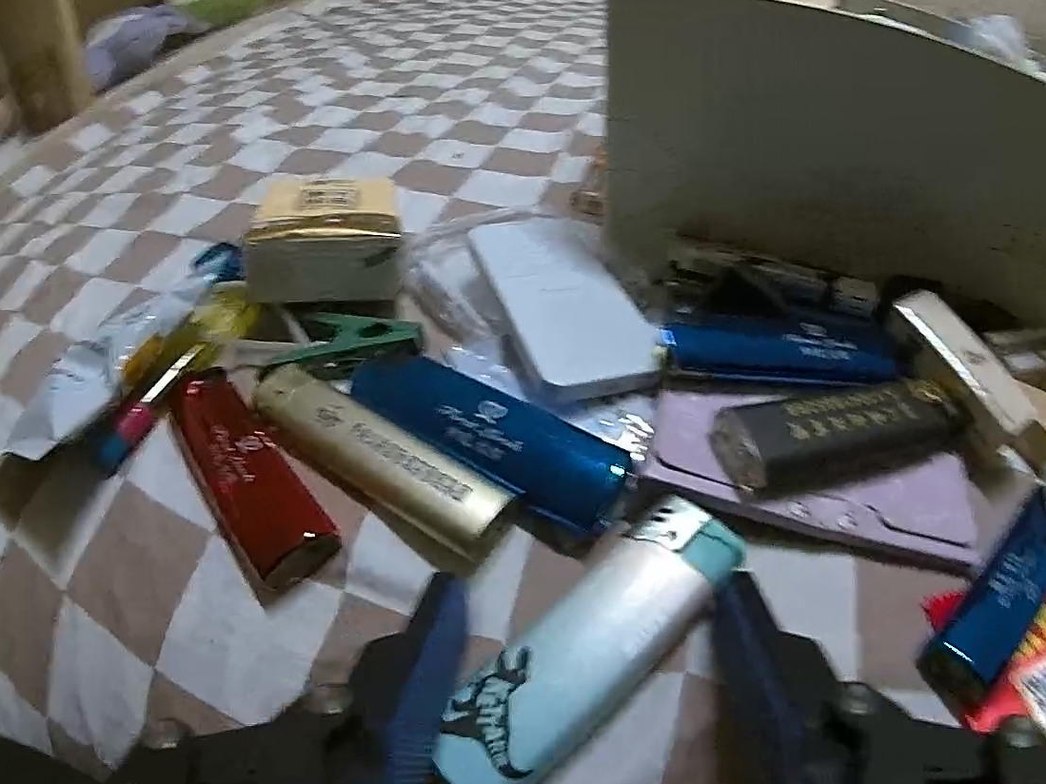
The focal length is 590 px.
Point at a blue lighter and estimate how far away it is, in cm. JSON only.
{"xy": [573, 479], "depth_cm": 13.1}
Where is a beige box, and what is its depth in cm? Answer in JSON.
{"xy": [319, 239], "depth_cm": 15.9}
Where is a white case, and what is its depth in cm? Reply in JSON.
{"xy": [579, 333], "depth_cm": 16.0}
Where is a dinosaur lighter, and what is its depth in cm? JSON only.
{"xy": [525, 711], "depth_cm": 9.8}
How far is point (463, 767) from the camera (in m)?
0.09
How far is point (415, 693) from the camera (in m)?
0.08
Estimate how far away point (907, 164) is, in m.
0.16
